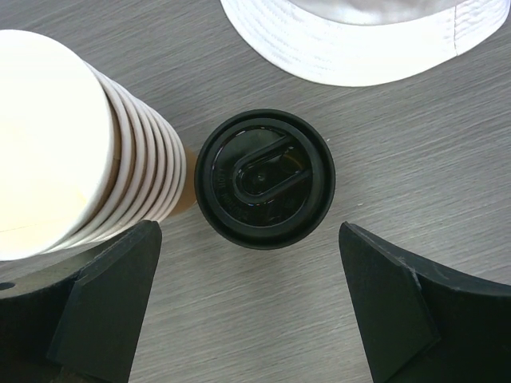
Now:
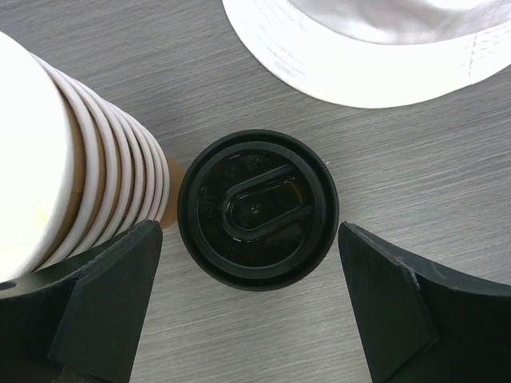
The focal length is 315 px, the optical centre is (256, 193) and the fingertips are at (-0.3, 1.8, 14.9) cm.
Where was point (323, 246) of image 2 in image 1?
[323, 206]
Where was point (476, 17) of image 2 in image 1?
out of view
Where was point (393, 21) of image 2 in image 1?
[376, 3]
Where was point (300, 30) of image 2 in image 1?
[293, 21]
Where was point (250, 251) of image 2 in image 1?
[259, 213]
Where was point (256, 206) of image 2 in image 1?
[262, 174]
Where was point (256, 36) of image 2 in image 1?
[254, 30]
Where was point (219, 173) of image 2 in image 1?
[228, 149]
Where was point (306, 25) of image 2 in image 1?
[298, 15]
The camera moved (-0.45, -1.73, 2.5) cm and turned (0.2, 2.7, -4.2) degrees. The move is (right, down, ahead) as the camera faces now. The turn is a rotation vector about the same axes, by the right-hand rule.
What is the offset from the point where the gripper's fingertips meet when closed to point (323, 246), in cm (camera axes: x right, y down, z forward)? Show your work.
Same point in image 1: (323, 206)
Lens distortion: small
Without the rotation = (323, 206) rotated by (-0.2, -2.7, 4.2) degrees = (306, 211)
Shift in y = 211 − 246 = -35 px
Pixels from centre = 211 − 193 = 18 px
Depth = (focal length × move down − pixels from centre × move ahead) ÷ shift = (315 × (-1.73) − 18 × 2.5) ÷ (-35) = (-544.95 − 45) ÷ (-35) = -589.95 ÷ (-35) = 16.9 cm
Right of the camera = (x − centre x) × depth ÷ focal length = (323 − 256) × 16.9 ÷ 315 = 3.6 cm
Down from the camera = (y − centre y) × depth ÷ focal length = (246 − 193) × 16.9 ÷ 315 = 2.8 cm
From the fingertips = (right, down, depth) − fingertips = (3.6, 2.8, 16.9) − (-0.3, 1.8, 14.9) = (3.9, 1.0, 2.0) cm
If I closed now, would that point be between the fingertips? no
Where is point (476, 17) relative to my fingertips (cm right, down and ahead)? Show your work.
Same point in image 1: out of view, so can't triangulate
Depth by eye ≈ 19.9 cm
Right of the camera ≈ 14.1 cm
Down from the camera ≈ -11.3 cm
From the fingertips = (right, down, depth) − fingertips = (14.1, -11.3, 19.9) − (-0.3, 1.8, 14.9) = (14.4, -13.1, 5.0) cm
If I closed now, would that point be between the fingertips? no
